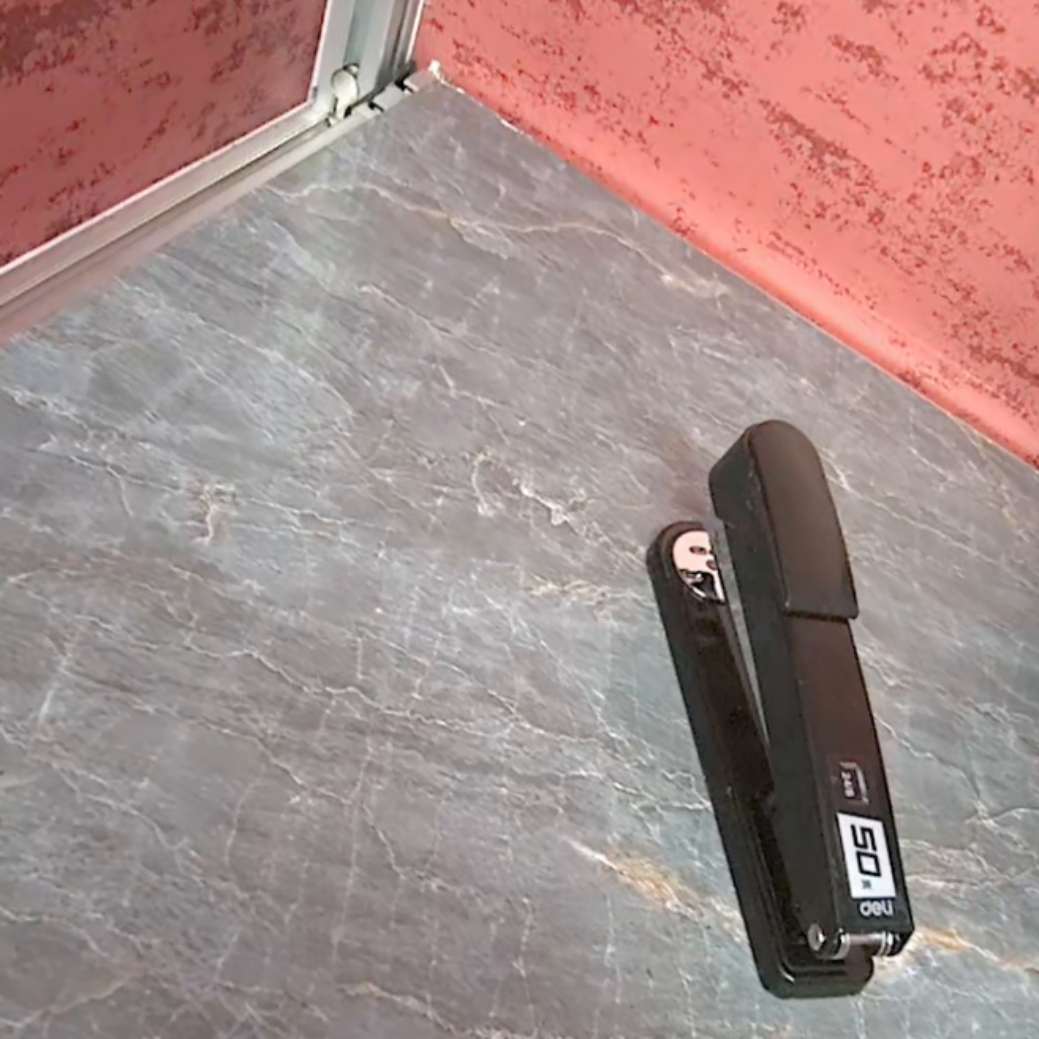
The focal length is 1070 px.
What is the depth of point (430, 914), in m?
0.254
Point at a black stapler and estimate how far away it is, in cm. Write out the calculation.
Position in the image: (755, 587)
Opposite edges: (723, 456), (851, 992)
Apparent size = √((851 − 723)² + (992 − 456)²) = 551 px
Physical size ≈ 14.6 cm
Depth = focal length × physical size ÷ apparent size = 1070 × 14.6 ÷ 551 = 28.4 cm
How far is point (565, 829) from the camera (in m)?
0.281
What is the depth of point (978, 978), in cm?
30.5
